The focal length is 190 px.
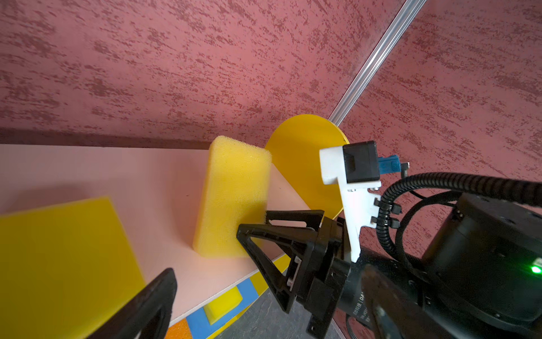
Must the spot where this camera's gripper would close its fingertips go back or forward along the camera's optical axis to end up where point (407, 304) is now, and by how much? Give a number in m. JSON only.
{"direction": "back", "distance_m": 0.026}

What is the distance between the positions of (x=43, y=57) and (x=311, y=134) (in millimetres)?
369

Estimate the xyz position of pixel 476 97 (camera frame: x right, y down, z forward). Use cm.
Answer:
(50.7, -16.2, 46.4)

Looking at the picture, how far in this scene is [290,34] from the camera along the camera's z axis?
0.38 m

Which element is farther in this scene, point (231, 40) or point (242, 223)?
point (231, 40)

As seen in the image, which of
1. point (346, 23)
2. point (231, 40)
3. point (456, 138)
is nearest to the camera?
point (231, 40)

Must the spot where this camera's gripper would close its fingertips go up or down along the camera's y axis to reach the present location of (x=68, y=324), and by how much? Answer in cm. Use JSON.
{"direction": "down", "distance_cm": 2.8}

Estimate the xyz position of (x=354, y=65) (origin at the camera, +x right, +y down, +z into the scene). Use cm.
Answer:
(26.1, -29.3, 58.2)

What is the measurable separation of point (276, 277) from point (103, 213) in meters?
0.15

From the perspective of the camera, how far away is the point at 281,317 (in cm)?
60.0

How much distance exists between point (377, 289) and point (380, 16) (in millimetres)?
653

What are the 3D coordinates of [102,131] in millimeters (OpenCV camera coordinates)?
(-266, -55, 304)

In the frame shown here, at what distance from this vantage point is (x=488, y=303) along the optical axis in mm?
115

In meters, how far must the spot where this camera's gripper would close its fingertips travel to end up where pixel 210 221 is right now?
0.10

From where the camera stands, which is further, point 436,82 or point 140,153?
point 436,82

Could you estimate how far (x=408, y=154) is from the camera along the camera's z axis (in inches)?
22.09

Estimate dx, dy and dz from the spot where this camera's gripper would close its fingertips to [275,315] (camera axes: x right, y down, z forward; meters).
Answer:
(0.019, 0.377, 0.500)

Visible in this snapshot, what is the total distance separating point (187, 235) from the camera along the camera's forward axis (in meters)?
0.20

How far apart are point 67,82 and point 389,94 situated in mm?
733

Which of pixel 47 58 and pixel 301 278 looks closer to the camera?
pixel 301 278

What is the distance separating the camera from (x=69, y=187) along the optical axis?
0.18 m

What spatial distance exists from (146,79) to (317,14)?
34.2cm

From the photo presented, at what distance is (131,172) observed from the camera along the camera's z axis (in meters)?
0.22

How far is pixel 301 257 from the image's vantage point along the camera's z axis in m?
0.15

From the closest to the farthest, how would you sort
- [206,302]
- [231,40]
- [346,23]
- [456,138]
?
[206,302]
[231,40]
[346,23]
[456,138]

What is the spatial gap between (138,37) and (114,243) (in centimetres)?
25.2

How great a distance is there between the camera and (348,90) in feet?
2.13
